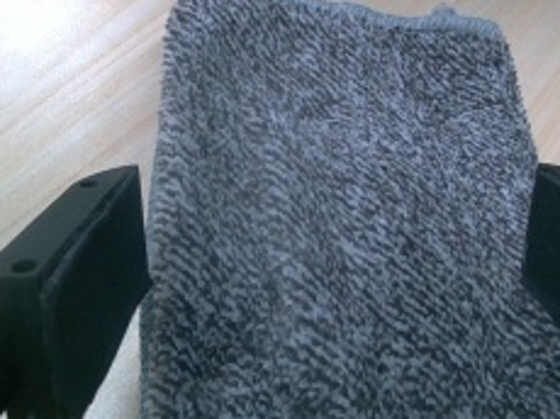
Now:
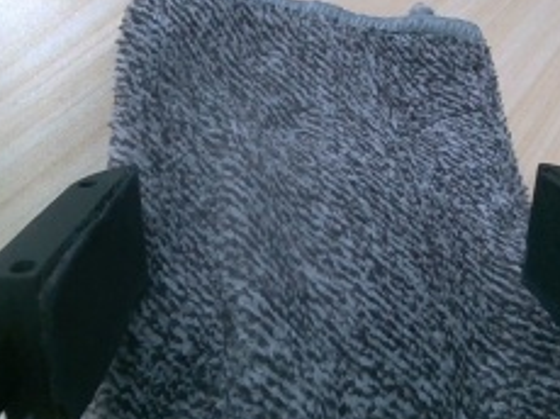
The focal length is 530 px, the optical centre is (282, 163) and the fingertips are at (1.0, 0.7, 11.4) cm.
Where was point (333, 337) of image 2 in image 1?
[370, 304]
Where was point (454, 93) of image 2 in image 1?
[475, 87]
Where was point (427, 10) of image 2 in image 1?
[449, 10]
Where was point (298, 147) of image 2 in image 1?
[331, 135]
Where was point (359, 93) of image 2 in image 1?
[386, 87]
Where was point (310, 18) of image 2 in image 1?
[340, 17]
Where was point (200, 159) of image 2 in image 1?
[242, 145]
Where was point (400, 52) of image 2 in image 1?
[424, 49]
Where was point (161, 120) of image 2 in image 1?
[207, 109]
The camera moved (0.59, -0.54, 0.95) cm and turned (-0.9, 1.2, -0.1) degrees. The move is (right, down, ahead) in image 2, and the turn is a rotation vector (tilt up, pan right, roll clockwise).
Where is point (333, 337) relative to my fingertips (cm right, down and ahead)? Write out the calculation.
Match in image 1: (370, 304)
Lens distortion: small
With the camera's turn undone = (370, 304) rotated by (0.9, -1.2, 0.1) degrees = (358, 295)
Shift in y = 295 - 337 = -42 px
Pixels from centre = 295 - 163 = 132 px
Depth = (focal length · move down - pixels from centre · move ahead) / shift = (530 · (-0.54) - 132 · 0.95) / (-42) = (-286.2 - 125.4) / (-42) = -411.6 / (-42) = 9.8 cm
Right of the camera = (x - centre x) · depth / focal length = (333 - 282) · 9.8 / 530 = 0.9 cm
Down from the camera = (y - centre y) · depth / focal length = (337 - 163) · 9.8 / 530 = 3.2 cm
Offset = (right, down, depth) - fingertips = (0.9, 3.2, 9.8) - (1.0, 0.7, 11.4) = (-0.1, 2.5, -1.6) cm
If I closed now, would that point be between the fingertips? no
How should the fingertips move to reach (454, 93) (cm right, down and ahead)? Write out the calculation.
Match in image 1: (475, 87)
Lens distortion: small
With the camera's turn undone = (475, 87) rotated by (0.9, -1.2, 0.1) degrees = (463, 79)
Shift in y = 79 - 93 = -14 px
Pixels from centre = 79 - 163 = -84 px
Depth = (focal length · move down - pixels from centre · move ahead) / shift = (530 · (-0.54) - (-84) · 0.95) / (-14) = (-286.2 - (-79.8)) / (-14) = -206.4 / (-14) = 14.7 cm
Right of the camera = (x - centre x) · depth / focal length = (454 - 282) · 14.7 / 530 = 4.8 cm
Down from the camera = (y - centre y) · depth / focal length = (93 - 163) · 14.7 / 530 = -1.9 cm
Offset = (right, down, depth) - fingertips = (4.8, -1.9, 14.7) - (1.0, 0.7, 11.4) = (3.8, -2.6, 3.3) cm
If I closed now, would that point be between the fingertips? no
